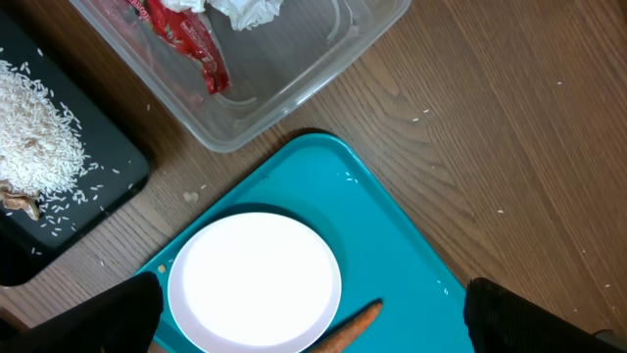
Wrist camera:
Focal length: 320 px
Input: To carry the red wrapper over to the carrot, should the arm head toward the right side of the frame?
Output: yes
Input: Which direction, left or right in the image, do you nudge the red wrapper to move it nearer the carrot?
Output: right
